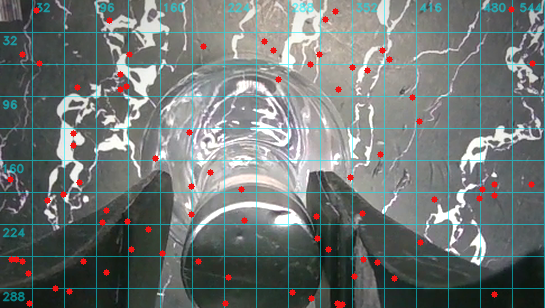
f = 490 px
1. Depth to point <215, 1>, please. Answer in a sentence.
The depth is 32.2 centimeters.
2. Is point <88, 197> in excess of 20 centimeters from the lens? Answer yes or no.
yes
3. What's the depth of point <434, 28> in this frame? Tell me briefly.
Looks like 33.5 centimeters.
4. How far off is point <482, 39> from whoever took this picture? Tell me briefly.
Close to 33.8 centimeters.
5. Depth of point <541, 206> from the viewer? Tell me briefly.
36.9 centimeters, roughly.
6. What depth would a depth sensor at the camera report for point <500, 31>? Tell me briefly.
Around 33.8 centimeters.
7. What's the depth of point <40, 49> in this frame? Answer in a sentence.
It's 32.1 centimeters away.
